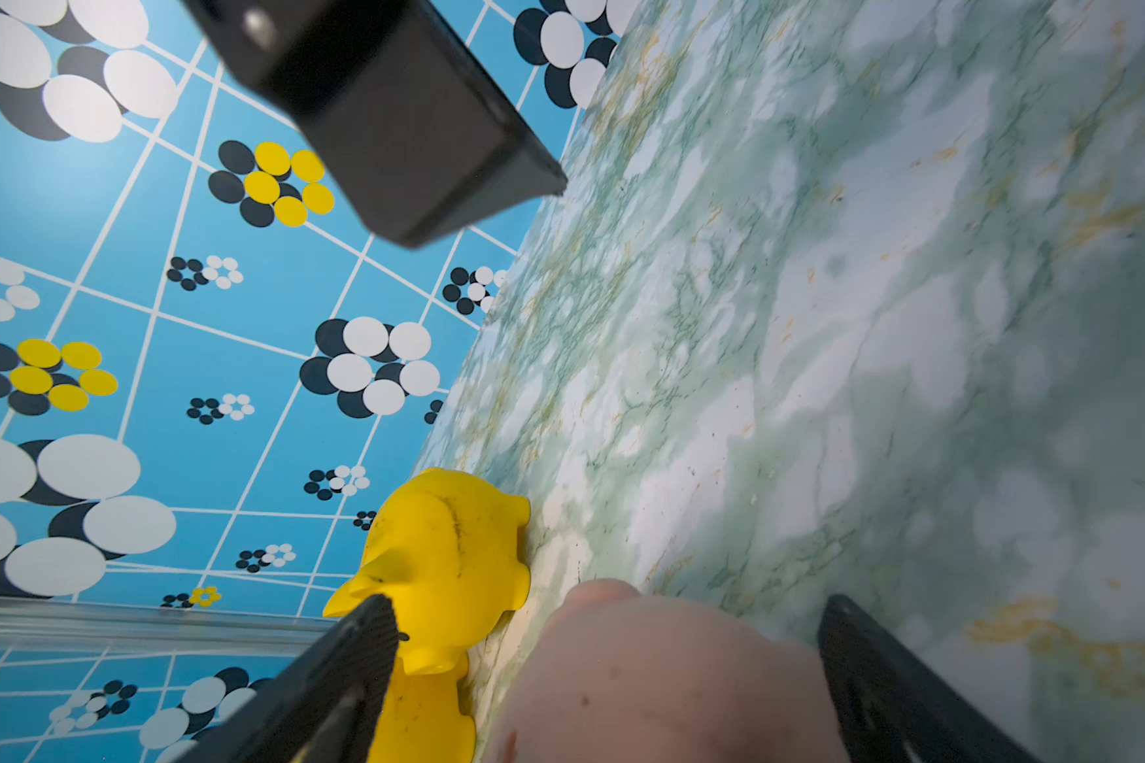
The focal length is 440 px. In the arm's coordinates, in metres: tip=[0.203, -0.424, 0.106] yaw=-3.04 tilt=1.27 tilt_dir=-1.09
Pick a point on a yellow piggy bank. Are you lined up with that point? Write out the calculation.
Yellow piggy bank: pixel (443, 565)
Spot straight below the gripper: (818, 648)
Offset right in the image ≈ -0.178 m
Offset up in the image ≈ 0.047 m
Image right, in the arm's axes = (cos(yaw), sin(yaw)) = (cos(-3.04), sin(-3.04)) = (-0.995, -0.101)
Image up, in the arm's axes = (-sin(yaw), cos(yaw)) = (0.101, -0.995)
Move = offset right × image right + offset up × image up = -0.178 × (-0.995, -0.101) + 0.047 × (0.101, -0.995) = (0.182, -0.029) m
New position = tip + move = (0.203, -0.424) + (0.182, -0.029) = (0.385, -0.453) m
Length of the move = √(0.182² + (-0.029)²) = 0.184 m
Lined up (within 0.02 m)? 0.184 ≥ 0.02, so no
